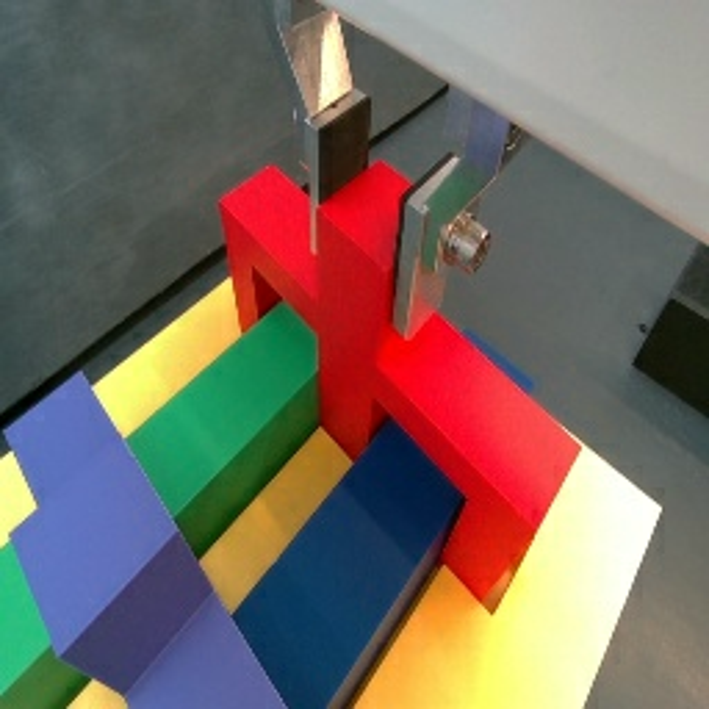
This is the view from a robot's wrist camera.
In this photo, of the spot at pixel (142, 195) and the spot at pixel (707, 414), the one closer to the camera is the spot at pixel (707, 414).
The z-distance from the camera to the spot at pixel (380, 325) is 14cm.
Along the camera's viewing axis, the spot at pixel (261, 455) is 18cm out.
The spot at pixel (574, 624) is at a depth of 16cm.
